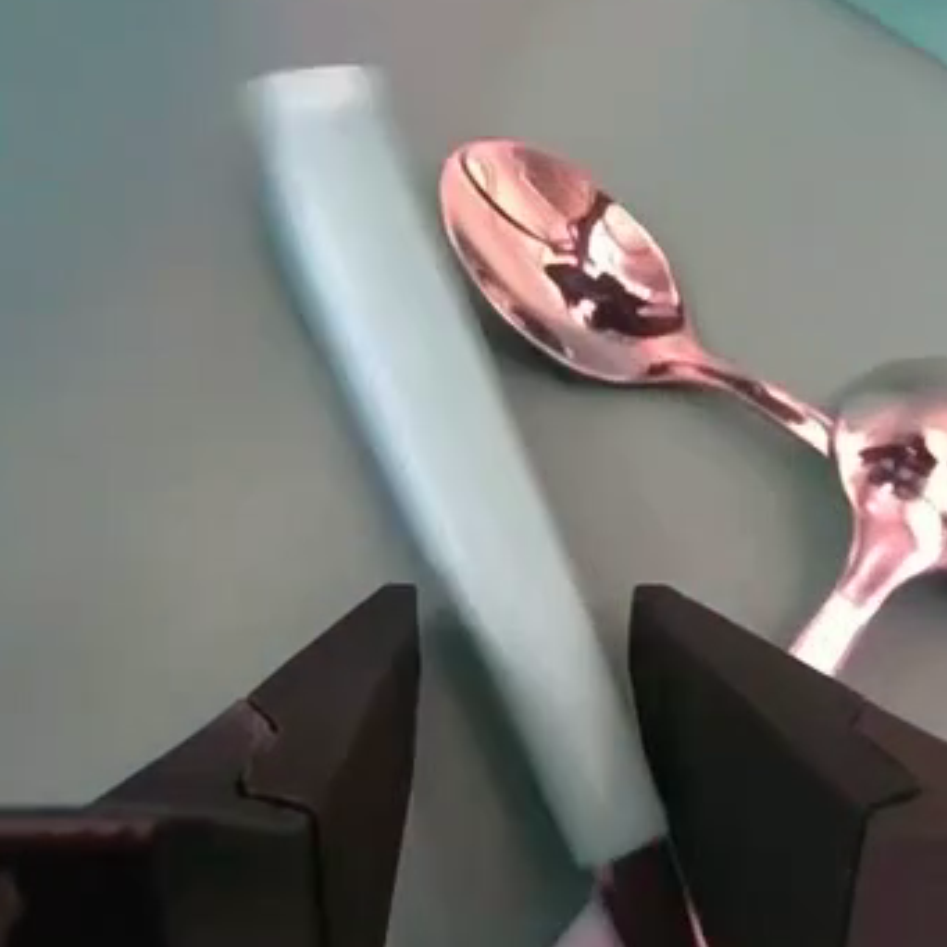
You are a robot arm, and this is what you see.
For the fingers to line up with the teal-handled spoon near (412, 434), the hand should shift 1.4 cm to the left.
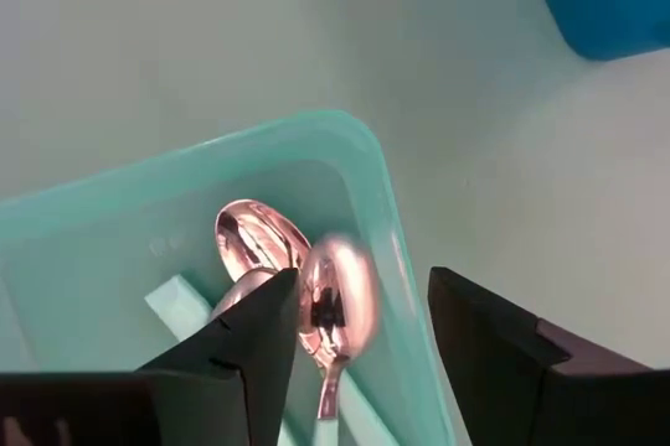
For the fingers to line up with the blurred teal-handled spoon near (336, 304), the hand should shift 1.0 cm to the left.
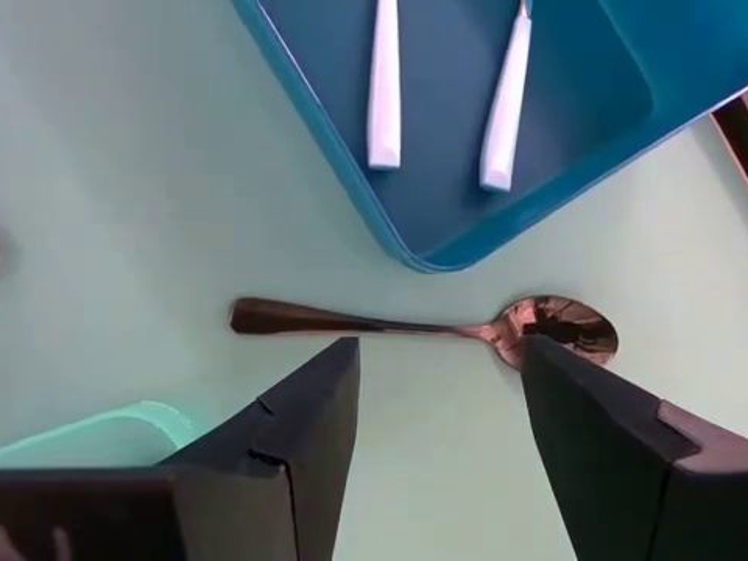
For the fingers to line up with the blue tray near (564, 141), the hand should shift 6.8 cm to the right.
